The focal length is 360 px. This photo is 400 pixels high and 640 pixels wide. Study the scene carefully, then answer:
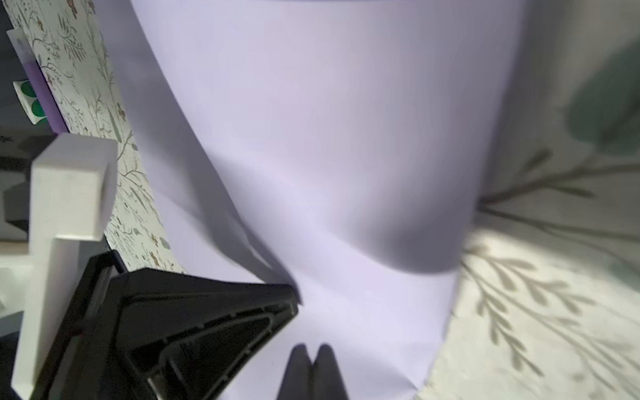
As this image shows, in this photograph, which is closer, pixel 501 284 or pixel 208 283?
pixel 501 284

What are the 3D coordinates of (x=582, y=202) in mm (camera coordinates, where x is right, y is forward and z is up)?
(57, 78, 0)

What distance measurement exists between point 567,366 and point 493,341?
0.062 ft

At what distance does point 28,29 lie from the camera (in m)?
0.38

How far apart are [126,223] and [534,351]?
17.23 inches

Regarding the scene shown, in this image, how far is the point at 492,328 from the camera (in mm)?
111

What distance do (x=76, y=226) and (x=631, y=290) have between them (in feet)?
0.49

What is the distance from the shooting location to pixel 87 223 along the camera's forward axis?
4.52 inches

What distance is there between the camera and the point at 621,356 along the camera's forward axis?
0.09m

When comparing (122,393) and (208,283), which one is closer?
(122,393)

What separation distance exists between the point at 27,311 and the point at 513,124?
0.524ft

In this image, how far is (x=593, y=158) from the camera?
0.07 metres

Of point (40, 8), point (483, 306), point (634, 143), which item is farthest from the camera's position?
point (40, 8)

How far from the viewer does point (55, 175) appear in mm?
105

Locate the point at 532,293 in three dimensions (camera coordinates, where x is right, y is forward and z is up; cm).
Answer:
(5.6, 9.7, -2.2)

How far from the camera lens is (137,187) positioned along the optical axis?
0.33 meters

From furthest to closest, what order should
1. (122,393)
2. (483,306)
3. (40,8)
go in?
(40,8), (122,393), (483,306)

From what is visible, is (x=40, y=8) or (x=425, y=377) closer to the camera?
(x=425, y=377)

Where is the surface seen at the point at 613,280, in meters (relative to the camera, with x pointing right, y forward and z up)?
(0.065, 0.081, -0.016)

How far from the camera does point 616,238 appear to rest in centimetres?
7.7

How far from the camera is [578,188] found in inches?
3.04

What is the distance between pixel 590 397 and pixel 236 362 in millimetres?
141

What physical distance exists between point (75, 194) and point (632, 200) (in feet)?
0.47
